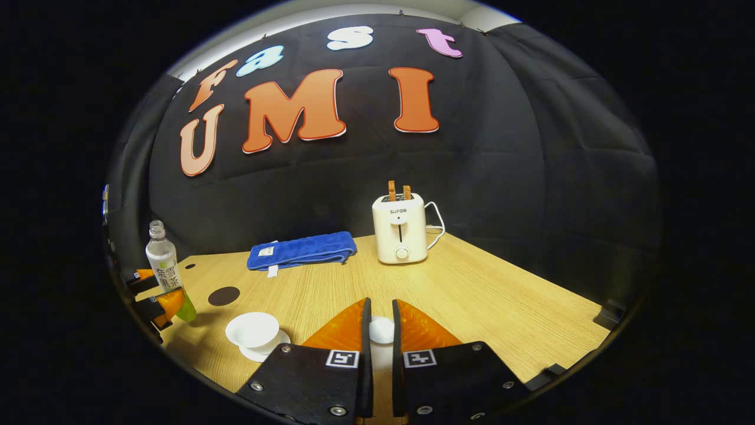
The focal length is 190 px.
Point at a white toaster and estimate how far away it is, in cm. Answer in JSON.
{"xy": [399, 214], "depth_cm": 42.5}
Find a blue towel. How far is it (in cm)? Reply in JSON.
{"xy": [326, 248], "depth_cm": 56.1}
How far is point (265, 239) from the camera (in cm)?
65.1
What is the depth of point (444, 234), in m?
0.639
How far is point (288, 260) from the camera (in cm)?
51.1
